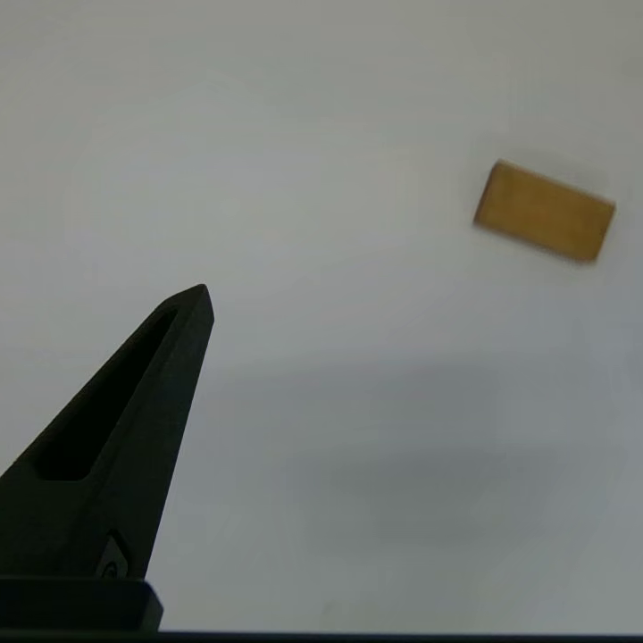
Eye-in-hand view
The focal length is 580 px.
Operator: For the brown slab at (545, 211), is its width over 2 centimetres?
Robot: yes
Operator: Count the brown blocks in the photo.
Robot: There is one brown block.
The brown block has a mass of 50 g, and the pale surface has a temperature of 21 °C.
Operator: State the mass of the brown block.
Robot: 50 g
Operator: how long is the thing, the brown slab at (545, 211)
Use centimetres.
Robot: 6.8 centimetres
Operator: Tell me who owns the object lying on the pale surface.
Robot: I can't tell who owns it from the photo.
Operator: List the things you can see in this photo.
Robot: A brown rectangular block on a pale surface and a black gripper finger are in view.
